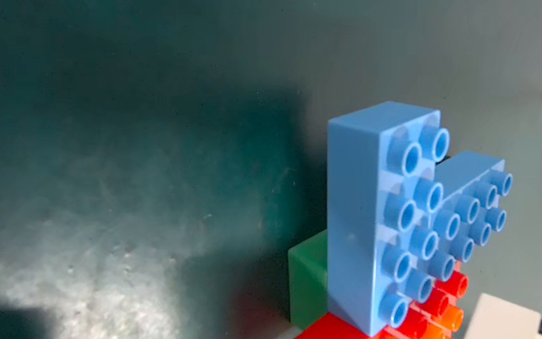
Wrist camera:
### 16cm — is the spot at pixel (413,137) closer than that to the camera? Return a boolean.
true

### How far is the spot at pixel (413,137) located from the spot at pixel (84,286)? Tell me briefly.
Approximately 9.2cm.

### What is the direct line distance between the spot at pixel (86,204) and the spot at pixel (130,286)? Tell me briefly.
2.4cm

### How far is the spot at pixel (281,288) to the spot at pixel (368,219)? Tell me briefly.
My estimate is 5.2cm.

### What's the distance to the spot at pixel (84,286) from the camera position? Tell me briefly.
I'd estimate 10.4cm.

### Does the spot at pixel (281,288) lie beyond 40cm of the camera? Return a boolean.
false

